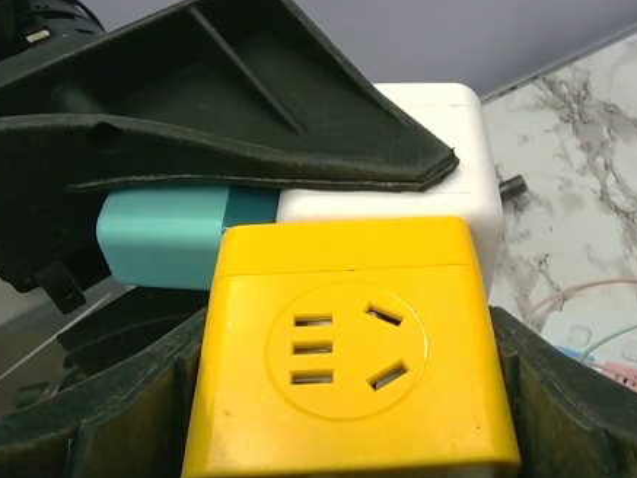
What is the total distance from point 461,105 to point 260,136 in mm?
57

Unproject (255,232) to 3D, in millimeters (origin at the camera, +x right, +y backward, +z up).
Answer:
(-14, -129, 1)

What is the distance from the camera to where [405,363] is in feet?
0.345

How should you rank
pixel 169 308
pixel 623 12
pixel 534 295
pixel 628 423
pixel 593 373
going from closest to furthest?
pixel 628 423 < pixel 593 373 < pixel 169 308 < pixel 534 295 < pixel 623 12

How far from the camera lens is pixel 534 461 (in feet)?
0.292

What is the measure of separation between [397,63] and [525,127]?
0.178 metres

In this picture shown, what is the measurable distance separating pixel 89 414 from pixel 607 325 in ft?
1.436

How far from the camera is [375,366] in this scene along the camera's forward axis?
10.5 cm

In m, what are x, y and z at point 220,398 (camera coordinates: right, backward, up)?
(-0.017, -0.104, -0.028)

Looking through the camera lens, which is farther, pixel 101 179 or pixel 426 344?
pixel 101 179

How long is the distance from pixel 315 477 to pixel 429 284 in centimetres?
4.4

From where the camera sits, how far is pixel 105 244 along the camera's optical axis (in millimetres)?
148

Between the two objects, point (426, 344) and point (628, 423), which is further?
point (426, 344)

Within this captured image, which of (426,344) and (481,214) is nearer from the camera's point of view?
(426,344)

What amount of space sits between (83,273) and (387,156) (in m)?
0.120

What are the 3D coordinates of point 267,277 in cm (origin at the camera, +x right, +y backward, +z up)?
(-1.0, -12.0, -0.8)

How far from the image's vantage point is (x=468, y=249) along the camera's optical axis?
124 millimetres

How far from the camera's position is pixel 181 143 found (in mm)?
138

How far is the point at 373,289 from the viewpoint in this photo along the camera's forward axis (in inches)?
4.59

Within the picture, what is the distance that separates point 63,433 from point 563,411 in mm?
65

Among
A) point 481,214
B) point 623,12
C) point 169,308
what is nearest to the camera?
point 481,214

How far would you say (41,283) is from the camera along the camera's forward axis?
7.37 inches

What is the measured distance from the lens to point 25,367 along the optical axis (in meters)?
0.723
